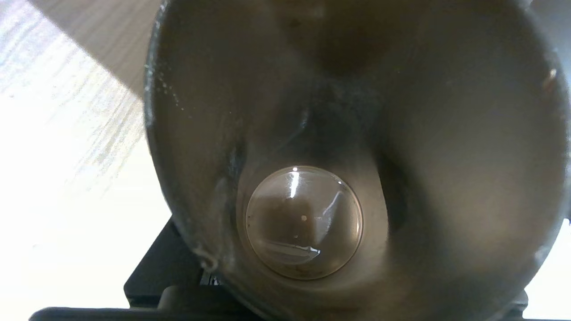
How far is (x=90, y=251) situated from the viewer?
17.1 cm

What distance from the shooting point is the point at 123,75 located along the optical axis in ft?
0.549

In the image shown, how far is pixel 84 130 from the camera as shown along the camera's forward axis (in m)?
0.151

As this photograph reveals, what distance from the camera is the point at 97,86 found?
0.500ft

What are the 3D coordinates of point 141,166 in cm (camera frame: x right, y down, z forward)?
(-9.9, 0.1, 19.6)

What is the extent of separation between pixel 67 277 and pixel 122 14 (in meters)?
0.149

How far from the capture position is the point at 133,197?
0.195 m

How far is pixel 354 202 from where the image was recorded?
166 mm

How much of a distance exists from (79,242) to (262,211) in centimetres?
10.5

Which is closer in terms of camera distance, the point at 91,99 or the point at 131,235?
the point at 91,99

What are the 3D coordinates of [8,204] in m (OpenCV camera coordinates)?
(-0.118, 0.017, 0.122)

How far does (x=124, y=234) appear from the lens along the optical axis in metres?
0.192

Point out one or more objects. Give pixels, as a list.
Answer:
- dark grey cup (446, 134)

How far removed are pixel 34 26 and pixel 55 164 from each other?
6.1 centimetres

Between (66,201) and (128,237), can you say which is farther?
(128,237)

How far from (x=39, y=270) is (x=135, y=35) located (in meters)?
0.135

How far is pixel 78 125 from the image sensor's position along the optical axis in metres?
0.147
